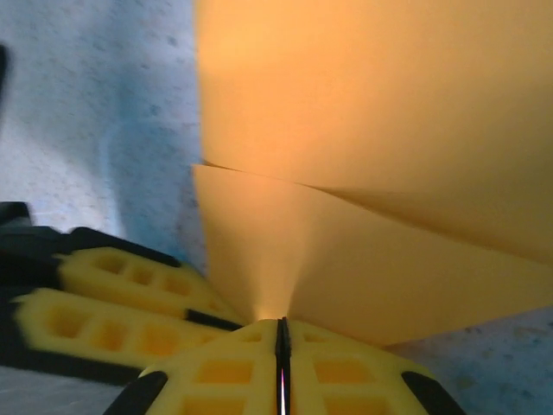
How far apart, point to point, are the paper at 371,130 and the spot at 270,41? 0.035 meters.
Tell me the distance between the camera and the paper at 371,130. 0.070 meters.
Please estimate how far the spot at 399,332 lies from the spot at 338,398. 0.026 meters.
Tell me if the spot at 25,228 is nearer to the camera than 0.2 meters. Yes.
What's the camera depth reading for the spot at 338,398? 0.056 meters.
Guess how far the spot at 399,332 is from the lens. 0.075 meters.
